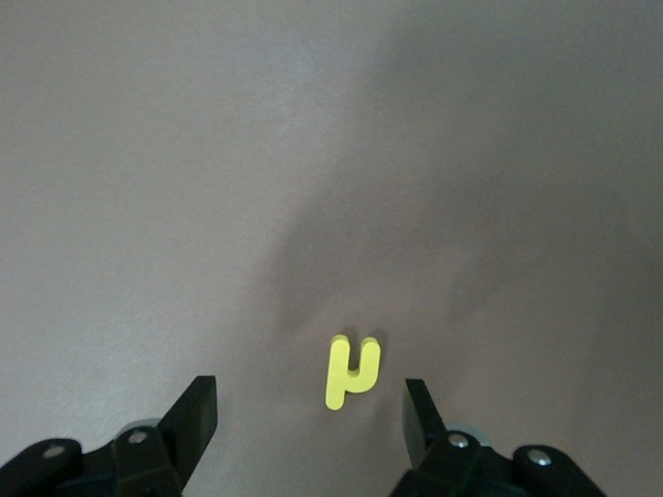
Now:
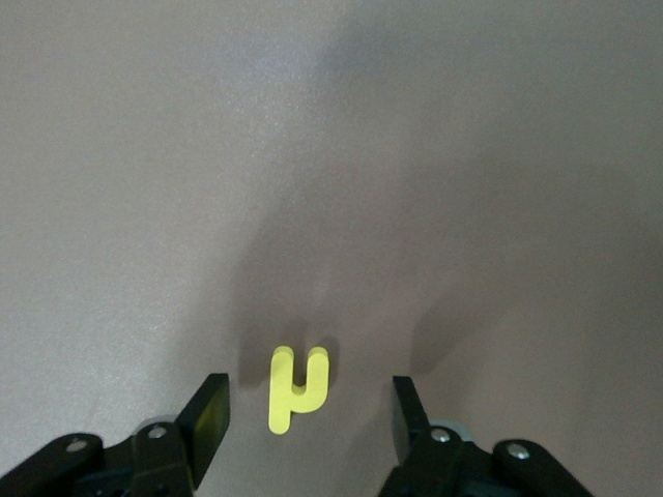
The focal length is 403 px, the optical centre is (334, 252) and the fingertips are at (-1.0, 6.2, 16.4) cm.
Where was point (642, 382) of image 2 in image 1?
[642, 384]
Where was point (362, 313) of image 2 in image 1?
[407, 310]
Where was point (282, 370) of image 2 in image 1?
[339, 355]
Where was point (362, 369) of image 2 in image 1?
[406, 358]
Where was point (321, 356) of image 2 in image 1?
[374, 345]
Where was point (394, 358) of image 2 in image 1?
[433, 351]
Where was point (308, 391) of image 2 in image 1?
[361, 374]
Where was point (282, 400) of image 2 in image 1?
[338, 381]
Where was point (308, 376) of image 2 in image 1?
[361, 361]
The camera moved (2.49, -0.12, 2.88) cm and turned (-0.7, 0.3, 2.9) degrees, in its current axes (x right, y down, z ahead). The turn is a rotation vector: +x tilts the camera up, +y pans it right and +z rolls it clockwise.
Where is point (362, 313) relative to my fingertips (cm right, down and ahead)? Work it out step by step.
Match in image 1: (407, 310)
Lens distortion: small
Without the rotation = (407, 310) rotated by (0.7, -0.3, -2.9) degrees = (407, 301)
Shift in x = 407 - 362 = 45 px
Pixels from centre = 407 - 334 = 73 px
Depth = (focal length * move right - pixels from centre * move ahead) / shift = (403 * 2.49 - 73 * 2.88) / 45 = (1003.47 - 210.24) / 45 = 793.23 / 45 = 17.6 cm
Right of the camera = (x - centre x) * depth / focal length = (362 - 334) * 17.6 / 403 = 1.2 cm
Down from the camera = (y - centre y) * depth / focal length = (313 - 252) * 17.6 / 403 = 2.7 cm
From the fingertips = (right, down, depth) - fingertips = (1.2, 2.7, 17.6) - (-1.0, 6.2, 16.4) = (2.2, -3.5, 1.2) cm
Between the fingers? no
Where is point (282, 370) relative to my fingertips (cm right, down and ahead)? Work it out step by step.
Match in image 1: (339, 355)
Lens distortion: small
Without the rotation = (339, 355) rotated by (0.7, -0.3, -2.9) degrees = (342, 349)
Shift in x = 342 - 282 = 60 px
Pixels from centre = 342 - 334 = 8 px
Depth = (focal length * move right - pixels from centre * move ahead) / shift = (403 * 2.49 - 8 * 2.88) / 60 = (1003.47 - 23.04) / 60 = 980.43 / 60 = 16.3 cm
Right of the camera = (x - centre x) * depth / focal length = (282 - 334) * 16.3 / 403 = -2.1 cm
Down from the camera = (y - centre y) * depth / focal length = (370 - 252) * 16.3 / 403 = 4.8 cm
From the fingertips = (right, down, depth) - fingertips = (-2.1, 4.8, 16.3) - (-1.0, 6.2, 16.4) = (-1.1, -1.4, -0.1) cm
Between the fingers? maybe
